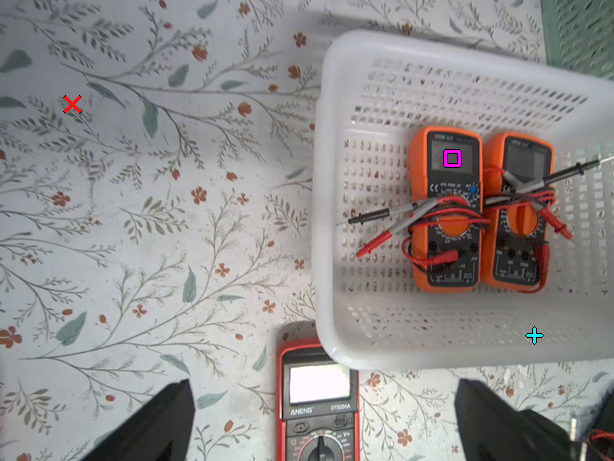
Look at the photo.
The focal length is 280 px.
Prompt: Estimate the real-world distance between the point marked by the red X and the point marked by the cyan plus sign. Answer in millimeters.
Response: About 513 millimeters.

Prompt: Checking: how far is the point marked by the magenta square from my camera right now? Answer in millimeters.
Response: About 312 millimeters.

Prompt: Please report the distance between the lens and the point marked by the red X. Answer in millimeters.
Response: About 300 millimeters.

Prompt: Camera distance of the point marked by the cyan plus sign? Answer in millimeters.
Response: About 267 millimeters.

